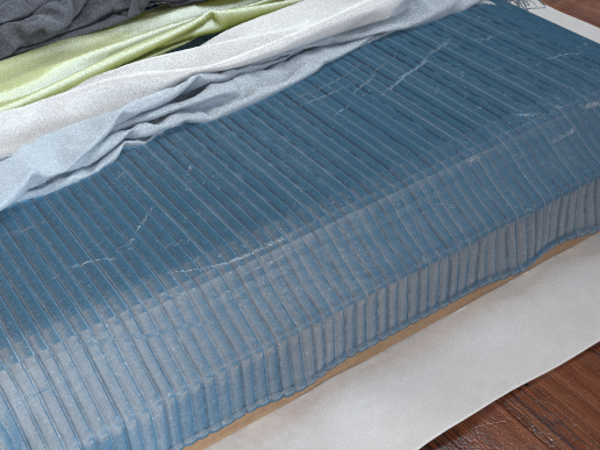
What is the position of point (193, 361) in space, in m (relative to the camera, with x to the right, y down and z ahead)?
(-0.19, 0.24, 1.89)

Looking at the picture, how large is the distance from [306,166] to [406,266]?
1.01ft

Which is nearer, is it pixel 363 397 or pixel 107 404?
pixel 107 404

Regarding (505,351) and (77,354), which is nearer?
(77,354)

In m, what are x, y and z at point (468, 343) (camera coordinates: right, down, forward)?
(0.34, 0.23, 2.20)

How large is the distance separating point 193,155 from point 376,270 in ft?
1.60

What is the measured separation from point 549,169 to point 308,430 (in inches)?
30.4

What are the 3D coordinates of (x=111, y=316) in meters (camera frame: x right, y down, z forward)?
(-0.34, 0.17, 1.88)

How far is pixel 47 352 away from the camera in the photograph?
1816 millimetres

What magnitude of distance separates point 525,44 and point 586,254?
21.5 inches

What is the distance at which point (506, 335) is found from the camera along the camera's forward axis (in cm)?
221

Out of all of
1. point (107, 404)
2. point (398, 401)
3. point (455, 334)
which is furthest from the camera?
point (455, 334)

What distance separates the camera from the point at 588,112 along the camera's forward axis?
2378mm

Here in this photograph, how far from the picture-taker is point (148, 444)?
1.86 meters

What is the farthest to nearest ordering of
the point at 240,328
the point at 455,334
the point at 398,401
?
the point at 455,334 → the point at 398,401 → the point at 240,328

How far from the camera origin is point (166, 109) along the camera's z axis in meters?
2.31

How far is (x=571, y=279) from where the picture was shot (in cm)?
233

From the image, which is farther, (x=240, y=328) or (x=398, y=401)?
(x=398, y=401)

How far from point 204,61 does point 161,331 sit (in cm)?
86

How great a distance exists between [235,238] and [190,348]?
0.81ft

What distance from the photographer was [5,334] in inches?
72.5

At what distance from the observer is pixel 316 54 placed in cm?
254

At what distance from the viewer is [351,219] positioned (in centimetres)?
209
